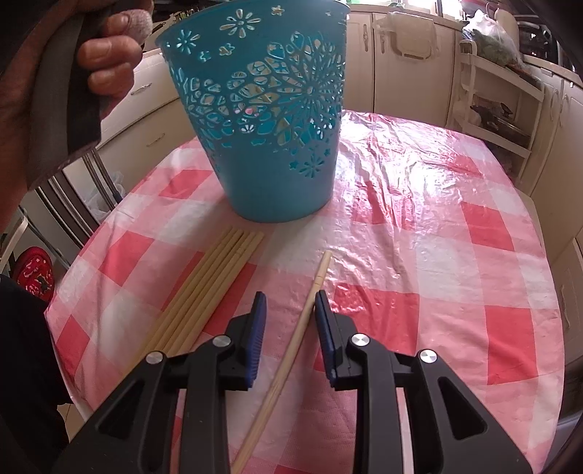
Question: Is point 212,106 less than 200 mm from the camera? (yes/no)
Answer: yes

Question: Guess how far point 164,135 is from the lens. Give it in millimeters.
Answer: 1052 mm

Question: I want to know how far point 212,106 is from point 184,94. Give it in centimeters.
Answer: 2.4 cm

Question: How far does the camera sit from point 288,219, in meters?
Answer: 0.176 m

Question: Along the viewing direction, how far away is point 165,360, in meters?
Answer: 0.063 m

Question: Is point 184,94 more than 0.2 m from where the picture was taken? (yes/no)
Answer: no

